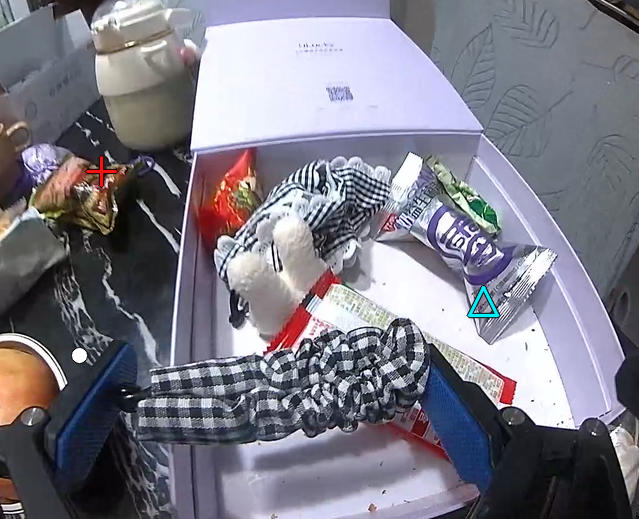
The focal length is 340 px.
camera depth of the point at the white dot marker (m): 0.174
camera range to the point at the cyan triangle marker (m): 0.185
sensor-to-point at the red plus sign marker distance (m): 0.245
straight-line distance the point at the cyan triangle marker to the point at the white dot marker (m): 0.254
